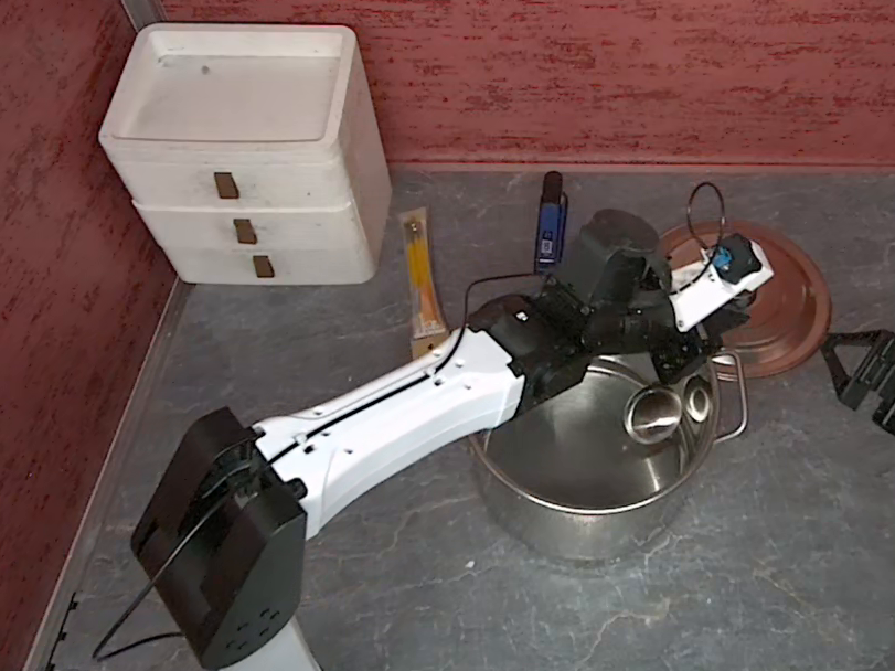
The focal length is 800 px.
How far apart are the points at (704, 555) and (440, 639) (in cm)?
29.0
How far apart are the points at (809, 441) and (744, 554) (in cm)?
16.5
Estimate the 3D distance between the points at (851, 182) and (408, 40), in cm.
69.4
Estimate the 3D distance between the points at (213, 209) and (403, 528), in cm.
44.5
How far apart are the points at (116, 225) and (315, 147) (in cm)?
29.6
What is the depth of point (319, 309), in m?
1.07
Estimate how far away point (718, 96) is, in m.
1.17
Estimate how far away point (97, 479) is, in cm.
96.3
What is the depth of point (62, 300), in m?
0.89
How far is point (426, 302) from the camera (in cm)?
106.0
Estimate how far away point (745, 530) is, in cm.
88.6
